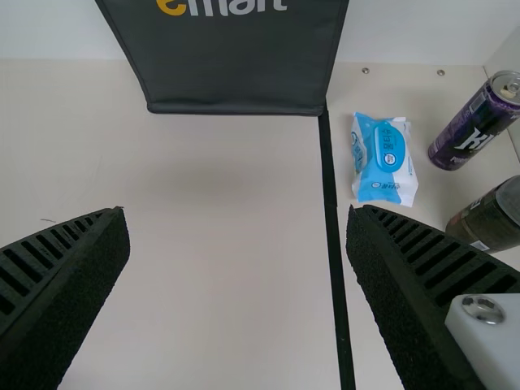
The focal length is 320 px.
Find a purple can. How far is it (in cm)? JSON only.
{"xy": [491, 110], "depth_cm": 38.5}
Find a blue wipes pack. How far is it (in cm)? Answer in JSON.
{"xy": [385, 172], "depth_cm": 43.9}
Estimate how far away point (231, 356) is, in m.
0.388
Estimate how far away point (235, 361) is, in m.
0.385
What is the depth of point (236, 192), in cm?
48.0
